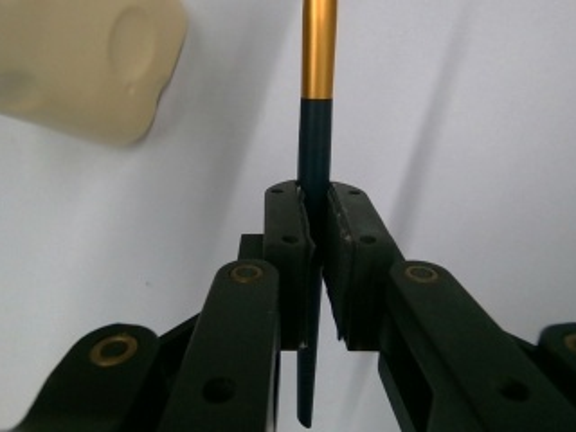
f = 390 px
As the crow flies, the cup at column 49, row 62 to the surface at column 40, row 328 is 0.147m.
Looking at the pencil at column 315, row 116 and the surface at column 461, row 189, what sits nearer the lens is the pencil at column 315, row 116.
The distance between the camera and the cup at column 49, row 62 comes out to 0.114m.
